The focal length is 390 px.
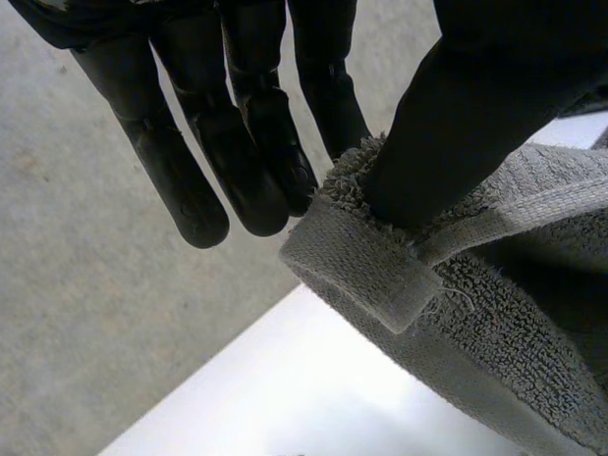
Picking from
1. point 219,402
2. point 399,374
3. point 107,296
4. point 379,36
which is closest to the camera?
point 399,374

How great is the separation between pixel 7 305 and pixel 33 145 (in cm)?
23.0

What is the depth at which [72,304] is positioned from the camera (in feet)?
1.878

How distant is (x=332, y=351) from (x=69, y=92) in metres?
0.522

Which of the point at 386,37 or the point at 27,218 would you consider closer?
the point at 27,218

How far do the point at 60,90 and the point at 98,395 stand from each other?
0.461 metres

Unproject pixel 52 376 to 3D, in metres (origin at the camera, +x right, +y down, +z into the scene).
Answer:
(-0.372, 0.220, 0.565)

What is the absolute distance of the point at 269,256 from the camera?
0.686m

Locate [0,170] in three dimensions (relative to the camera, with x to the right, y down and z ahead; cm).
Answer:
(-42.1, -8.0, 53.5)

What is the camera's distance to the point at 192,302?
0.638m

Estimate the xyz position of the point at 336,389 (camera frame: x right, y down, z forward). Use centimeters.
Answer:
(3.3, 16.3, 38.5)

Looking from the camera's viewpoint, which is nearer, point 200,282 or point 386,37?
point 200,282

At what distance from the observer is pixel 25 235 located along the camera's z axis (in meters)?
0.548

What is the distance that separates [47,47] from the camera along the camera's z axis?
21.75 inches

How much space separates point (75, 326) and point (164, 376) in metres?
0.158

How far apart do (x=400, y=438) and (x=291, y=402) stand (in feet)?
0.491

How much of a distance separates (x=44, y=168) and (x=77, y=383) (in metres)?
0.325

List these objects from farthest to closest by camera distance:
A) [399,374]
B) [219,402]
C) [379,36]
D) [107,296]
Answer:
[379,36]
[107,296]
[219,402]
[399,374]

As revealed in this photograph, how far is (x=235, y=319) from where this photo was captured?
2.183ft

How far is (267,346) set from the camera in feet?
1.848

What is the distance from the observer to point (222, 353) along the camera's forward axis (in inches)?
25.24

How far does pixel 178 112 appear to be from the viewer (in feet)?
2.035
